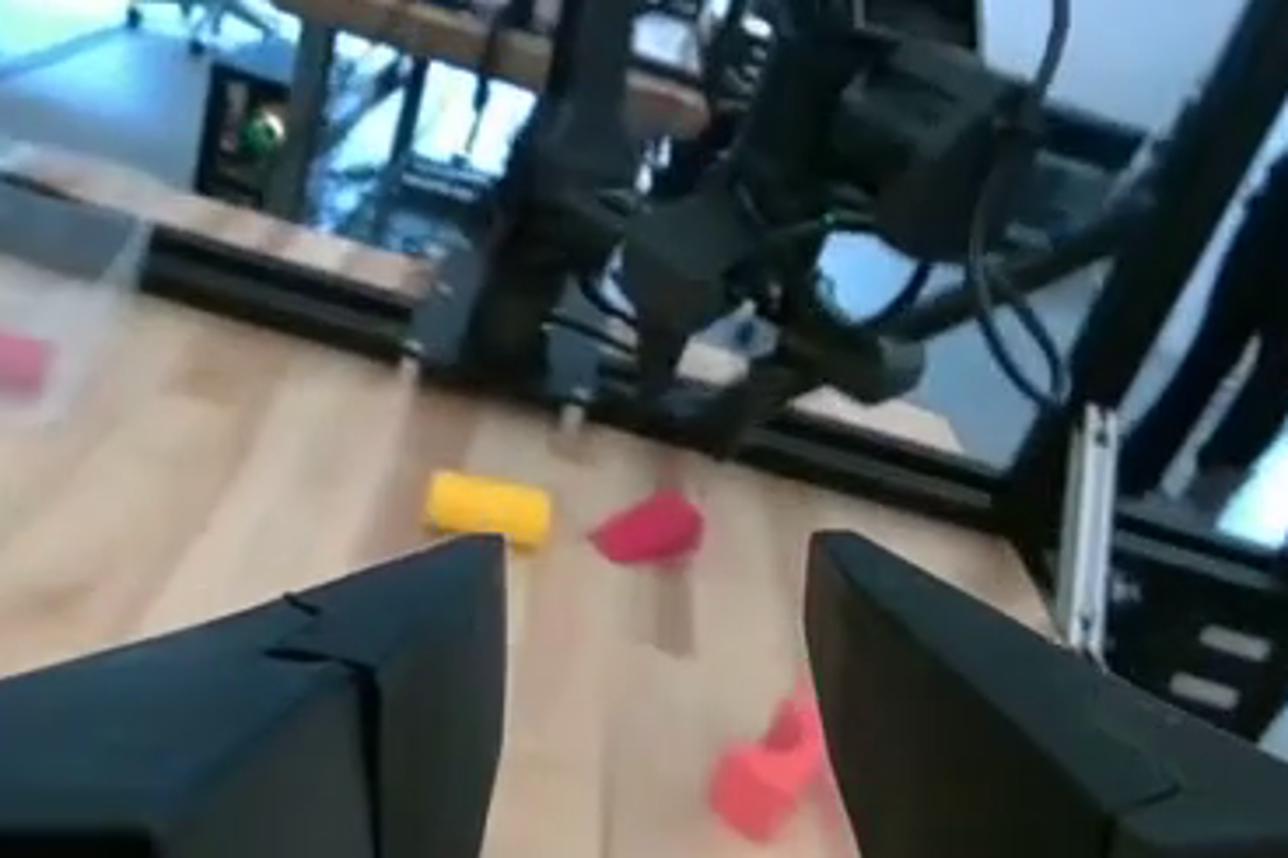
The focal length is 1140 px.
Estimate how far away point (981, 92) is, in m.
0.419
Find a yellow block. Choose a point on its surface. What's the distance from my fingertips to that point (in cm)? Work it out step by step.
Where the fingertips would meet: at (659, 587), depth ≈ 11.0 cm
Yellow block: at (477, 506), depth ≈ 57.3 cm
Forward = object depth - fingertip depth = 57.3 - 11.0 = 46.3 cm
Right of the fingertips ≈ -4.9 cm
Down from the fingertips ≈ 4.0 cm
Straight-line distance = √(forward² + right² + down²) = √(46.3² + (-4.9)² + 4.0²) = 46.7 cm
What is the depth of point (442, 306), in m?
0.755
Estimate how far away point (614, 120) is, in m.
0.668
